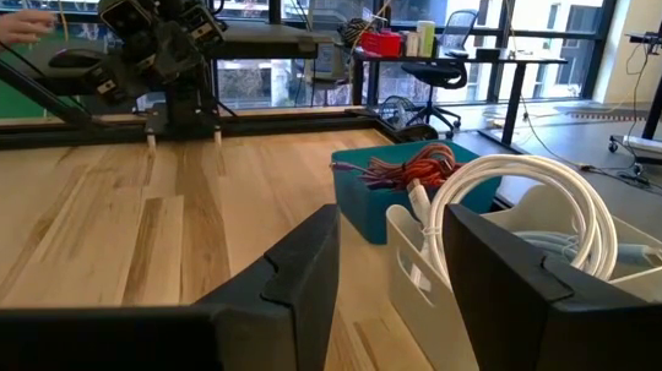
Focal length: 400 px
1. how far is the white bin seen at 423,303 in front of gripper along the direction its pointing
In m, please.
0.130 m
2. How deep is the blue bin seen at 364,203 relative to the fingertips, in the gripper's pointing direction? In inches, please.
10.9 in
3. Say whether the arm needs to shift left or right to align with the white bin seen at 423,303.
right
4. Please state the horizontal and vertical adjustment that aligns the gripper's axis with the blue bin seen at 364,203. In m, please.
left 0.005 m; down 0.143 m
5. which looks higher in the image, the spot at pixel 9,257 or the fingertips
the fingertips
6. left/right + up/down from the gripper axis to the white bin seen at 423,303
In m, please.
right 0.035 m; down 0.144 m
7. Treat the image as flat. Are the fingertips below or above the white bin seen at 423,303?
above
